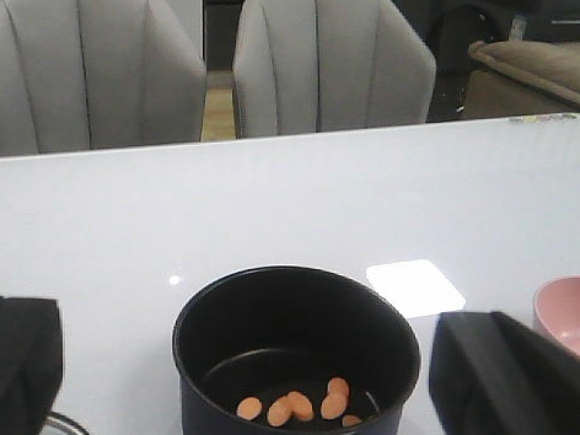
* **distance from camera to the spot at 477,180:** 86 centimeters
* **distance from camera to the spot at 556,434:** 8 centimeters
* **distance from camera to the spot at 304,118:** 145 centimeters
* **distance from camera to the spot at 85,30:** 128 centimeters
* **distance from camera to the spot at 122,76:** 131 centimeters
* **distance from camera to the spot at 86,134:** 134 centimeters
